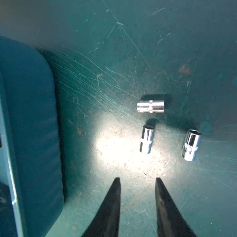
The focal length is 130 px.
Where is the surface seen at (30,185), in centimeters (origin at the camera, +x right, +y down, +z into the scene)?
(-8.1, 5.8, 13.6)

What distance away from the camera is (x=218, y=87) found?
0.352ft

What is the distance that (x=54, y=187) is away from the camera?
0.172 m

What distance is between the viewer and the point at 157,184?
86 mm

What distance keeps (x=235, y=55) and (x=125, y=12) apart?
0.104 metres

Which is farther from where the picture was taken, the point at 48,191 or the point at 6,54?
the point at 48,191

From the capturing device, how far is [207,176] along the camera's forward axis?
0.414ft

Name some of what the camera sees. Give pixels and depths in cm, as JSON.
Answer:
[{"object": "box wall", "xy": [27, 122], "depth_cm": 12.8}]

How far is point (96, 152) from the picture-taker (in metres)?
0.168

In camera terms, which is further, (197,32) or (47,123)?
(47,123)

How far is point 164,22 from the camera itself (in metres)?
0.113

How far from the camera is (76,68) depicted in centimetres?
15.3

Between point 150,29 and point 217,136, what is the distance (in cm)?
11.2

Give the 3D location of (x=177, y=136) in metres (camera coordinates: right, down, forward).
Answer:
(0.060, 0.017, 0.129)

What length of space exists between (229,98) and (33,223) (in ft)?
0.702

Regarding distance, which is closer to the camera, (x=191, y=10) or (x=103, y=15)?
(x=191, y=10)

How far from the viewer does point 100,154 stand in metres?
0.166

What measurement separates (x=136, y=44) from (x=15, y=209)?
0.570 feet
